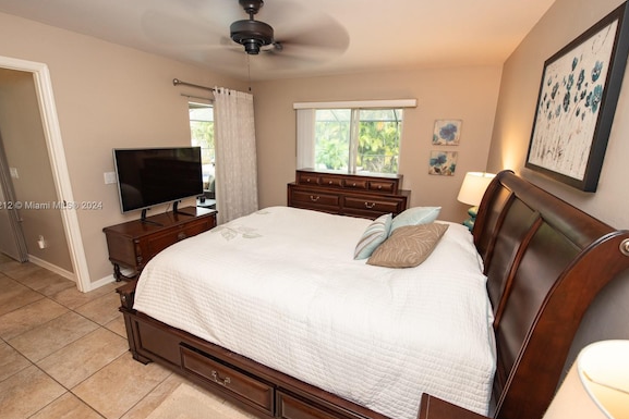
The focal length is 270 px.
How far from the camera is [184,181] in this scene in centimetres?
339

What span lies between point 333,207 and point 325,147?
3.44ft

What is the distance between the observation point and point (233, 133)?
158 inches

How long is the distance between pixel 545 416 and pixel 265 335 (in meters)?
1.11

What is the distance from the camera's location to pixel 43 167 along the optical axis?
2.70m

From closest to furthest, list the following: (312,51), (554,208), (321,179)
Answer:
(554,208) < (312,51) < (321,179)

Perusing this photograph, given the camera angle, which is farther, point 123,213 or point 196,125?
point 196,125

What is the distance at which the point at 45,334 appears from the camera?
2.15 m

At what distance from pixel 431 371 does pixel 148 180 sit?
3076 millimetres

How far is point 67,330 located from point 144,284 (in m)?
1.16

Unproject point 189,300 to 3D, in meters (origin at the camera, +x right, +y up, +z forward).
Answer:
(-0.73, -0.53, 1.57)

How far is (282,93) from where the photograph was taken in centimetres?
427

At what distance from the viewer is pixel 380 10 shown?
1919 mm

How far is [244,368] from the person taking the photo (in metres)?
1.43

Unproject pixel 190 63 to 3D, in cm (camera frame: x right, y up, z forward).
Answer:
(-157, 184, 339)

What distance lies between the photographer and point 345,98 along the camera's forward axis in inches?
154

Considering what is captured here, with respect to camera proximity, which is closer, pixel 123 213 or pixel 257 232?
pixel 257 232

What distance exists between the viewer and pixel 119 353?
1988mm

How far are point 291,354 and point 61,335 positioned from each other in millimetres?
2095

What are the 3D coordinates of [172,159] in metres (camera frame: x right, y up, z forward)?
(-1.67, 0.59, 3.17)

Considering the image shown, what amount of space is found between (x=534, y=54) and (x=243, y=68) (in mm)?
3066

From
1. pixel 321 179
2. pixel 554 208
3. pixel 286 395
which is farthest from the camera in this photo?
pixel 321 179

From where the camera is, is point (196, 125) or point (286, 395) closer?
point (286, 395)
